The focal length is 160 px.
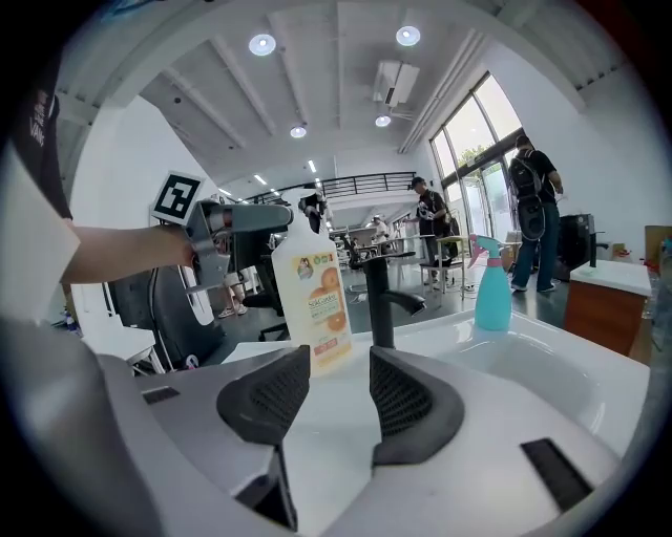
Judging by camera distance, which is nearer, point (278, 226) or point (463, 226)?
point (278, 226)

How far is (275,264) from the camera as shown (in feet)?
0.741

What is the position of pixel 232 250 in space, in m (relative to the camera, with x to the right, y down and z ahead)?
(-0.166, -0.031, 0.222)

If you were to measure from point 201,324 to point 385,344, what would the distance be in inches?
60.27

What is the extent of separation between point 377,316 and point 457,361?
0.552 ft

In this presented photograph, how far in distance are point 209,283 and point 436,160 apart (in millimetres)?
7089

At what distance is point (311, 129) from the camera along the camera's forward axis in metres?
4.947

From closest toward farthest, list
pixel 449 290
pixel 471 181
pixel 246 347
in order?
pixel 246 347 → pixel 449 290 → pixel 471 181

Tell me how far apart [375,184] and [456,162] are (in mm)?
3102

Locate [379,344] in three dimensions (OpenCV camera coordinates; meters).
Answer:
(0.076, 0.140, 0.275)

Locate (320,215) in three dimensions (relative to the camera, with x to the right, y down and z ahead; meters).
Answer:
(-0.138, -0.423, 1.193)

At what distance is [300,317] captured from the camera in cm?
23.1

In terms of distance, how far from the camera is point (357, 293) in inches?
97.97

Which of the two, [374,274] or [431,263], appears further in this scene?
[431,263]

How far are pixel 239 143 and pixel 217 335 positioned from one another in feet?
23.452

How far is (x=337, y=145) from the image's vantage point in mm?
5493

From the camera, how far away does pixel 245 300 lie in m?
1.043

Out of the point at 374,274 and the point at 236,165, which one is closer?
the point at 374,274

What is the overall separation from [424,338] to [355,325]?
119.2cm

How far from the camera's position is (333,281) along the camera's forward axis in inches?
10.16

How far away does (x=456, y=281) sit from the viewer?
2152mm

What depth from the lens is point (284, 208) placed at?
20.0 centimetres

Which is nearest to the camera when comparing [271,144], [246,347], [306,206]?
[246,347]
